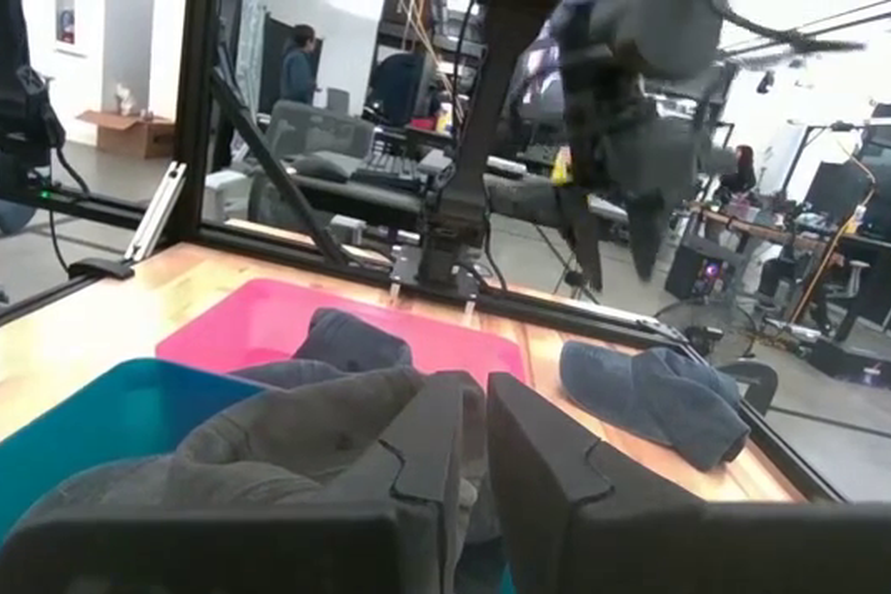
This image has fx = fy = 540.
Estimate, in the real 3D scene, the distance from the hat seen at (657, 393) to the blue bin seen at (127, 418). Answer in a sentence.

Measured point to point, the hat seen at (657, 393) and the blue bin seen at (127, 418) are 45.6 centimeters apart.

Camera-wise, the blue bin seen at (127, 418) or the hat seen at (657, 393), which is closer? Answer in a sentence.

Looking at the blue bin seen at (127, 418) and the hat seen at (657, 393), the camera sits closer to the blue bin.

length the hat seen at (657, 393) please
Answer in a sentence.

Along its longest axis, the hat seen at (657, 393) measures 18.9 centimeters.

